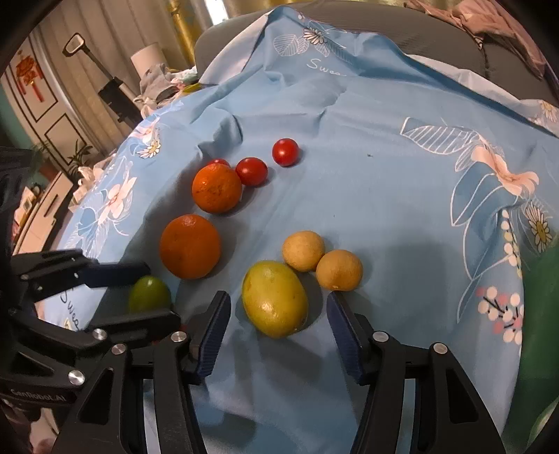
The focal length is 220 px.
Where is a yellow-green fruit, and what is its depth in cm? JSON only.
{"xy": [274, 297], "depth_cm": 10.3}
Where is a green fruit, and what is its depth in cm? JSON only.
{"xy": [150, 293], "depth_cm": 12.4}
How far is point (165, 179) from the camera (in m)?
0.23
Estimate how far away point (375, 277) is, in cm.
12.5
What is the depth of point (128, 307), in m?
0.14
